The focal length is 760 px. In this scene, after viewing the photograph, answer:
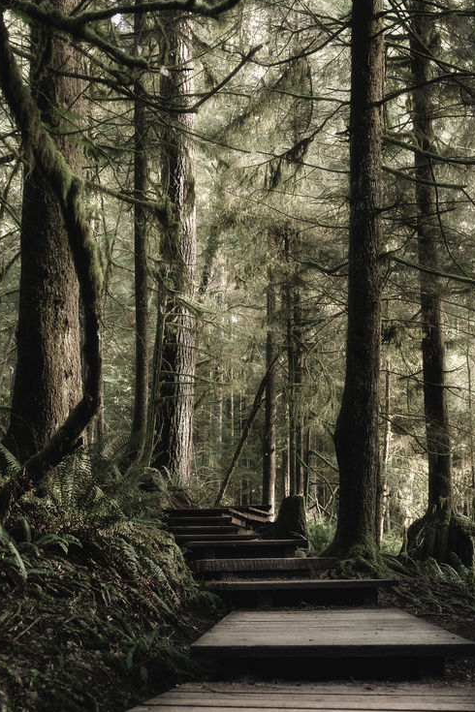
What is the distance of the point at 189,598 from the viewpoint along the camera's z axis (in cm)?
642

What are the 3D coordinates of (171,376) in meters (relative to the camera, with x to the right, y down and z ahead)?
(-1.16, 0.37, 13.35)

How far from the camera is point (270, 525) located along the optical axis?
10565 mm

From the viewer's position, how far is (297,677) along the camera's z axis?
13.8 feet

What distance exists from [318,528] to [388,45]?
7.94 m

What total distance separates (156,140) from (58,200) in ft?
15.2

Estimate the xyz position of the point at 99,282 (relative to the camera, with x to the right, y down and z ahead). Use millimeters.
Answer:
(-844, -440, 4704)

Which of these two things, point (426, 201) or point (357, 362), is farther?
point (426, 201)

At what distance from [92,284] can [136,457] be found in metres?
5.63

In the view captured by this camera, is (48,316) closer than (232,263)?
Yes

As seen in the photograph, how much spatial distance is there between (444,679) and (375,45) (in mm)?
7541

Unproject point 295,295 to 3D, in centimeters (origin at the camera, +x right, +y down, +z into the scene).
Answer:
(96, -98, 1314)

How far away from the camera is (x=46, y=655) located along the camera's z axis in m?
3.91

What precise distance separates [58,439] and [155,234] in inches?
312

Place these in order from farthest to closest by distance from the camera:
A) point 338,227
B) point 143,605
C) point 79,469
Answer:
point 338,227 > point 79,469 > point 143,605

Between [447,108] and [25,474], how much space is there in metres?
7.66

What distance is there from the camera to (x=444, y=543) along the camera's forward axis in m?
10.4

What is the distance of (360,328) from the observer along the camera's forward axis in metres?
8.87

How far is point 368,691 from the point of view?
3.73 meters

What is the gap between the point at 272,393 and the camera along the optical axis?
16875mm

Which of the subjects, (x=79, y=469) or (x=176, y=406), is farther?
(x=176, y=406)

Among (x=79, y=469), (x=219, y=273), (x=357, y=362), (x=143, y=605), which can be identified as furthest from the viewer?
(x=219, y=273)

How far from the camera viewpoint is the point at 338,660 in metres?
4.21
